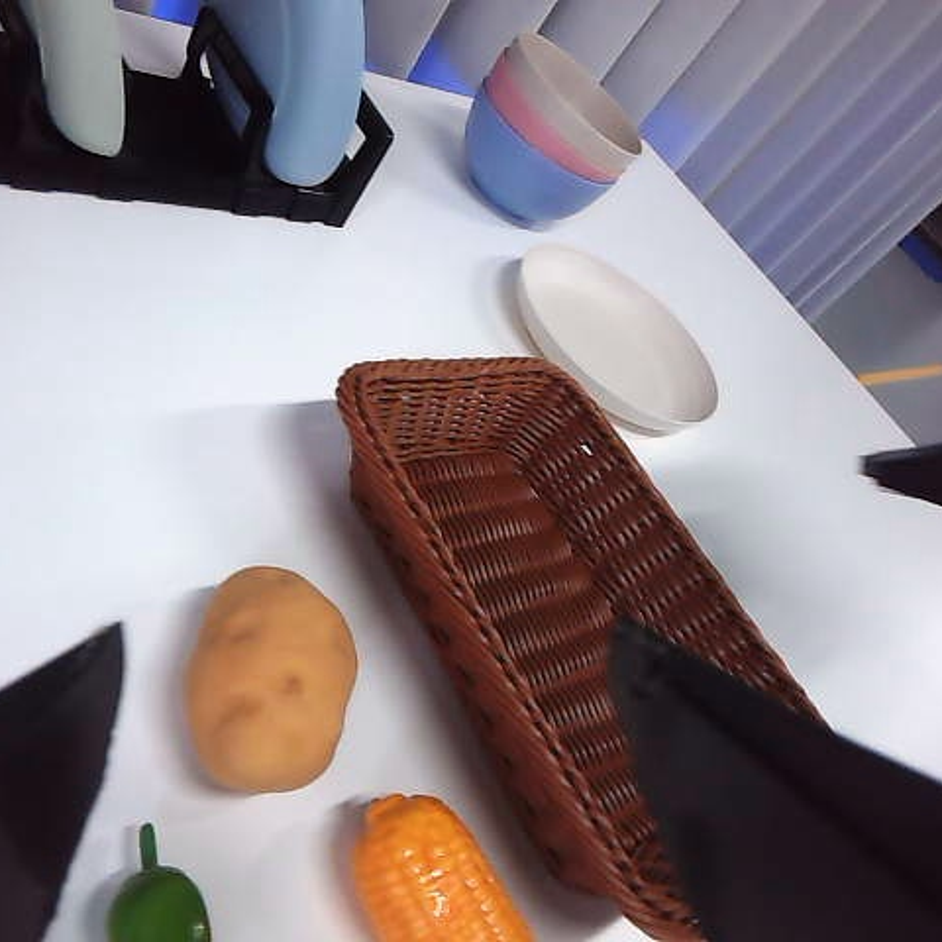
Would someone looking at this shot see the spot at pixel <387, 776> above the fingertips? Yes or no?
No
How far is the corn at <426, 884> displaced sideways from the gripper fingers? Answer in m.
0.020 metres right
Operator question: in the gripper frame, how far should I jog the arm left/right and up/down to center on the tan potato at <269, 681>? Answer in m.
0.036 metres left; 0.110 metres down
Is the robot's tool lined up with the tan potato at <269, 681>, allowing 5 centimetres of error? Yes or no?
No
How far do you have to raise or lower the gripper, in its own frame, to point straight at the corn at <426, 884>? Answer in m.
0.177 metres down
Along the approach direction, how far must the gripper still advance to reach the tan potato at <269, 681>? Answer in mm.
157 millimetres
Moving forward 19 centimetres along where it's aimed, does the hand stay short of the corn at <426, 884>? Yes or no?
No
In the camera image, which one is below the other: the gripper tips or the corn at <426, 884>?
The corn at <426, 884>
